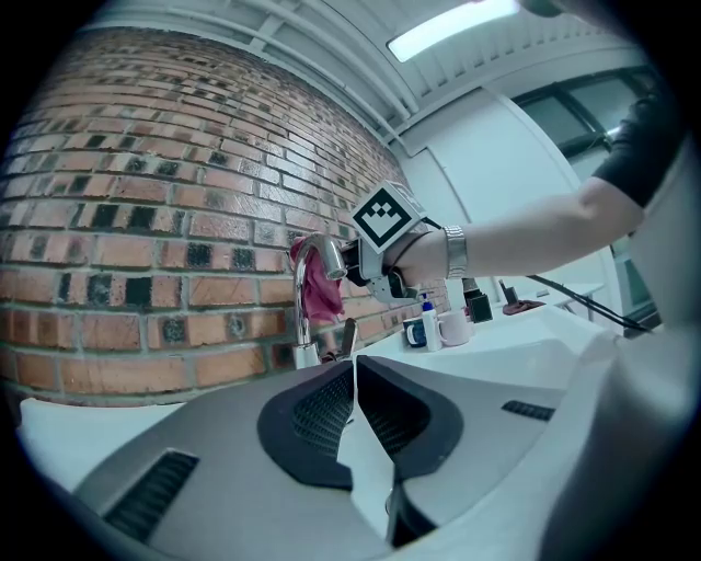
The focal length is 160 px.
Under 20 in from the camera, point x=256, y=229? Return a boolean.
true

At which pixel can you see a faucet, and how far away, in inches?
x=302, y=298, 10 in

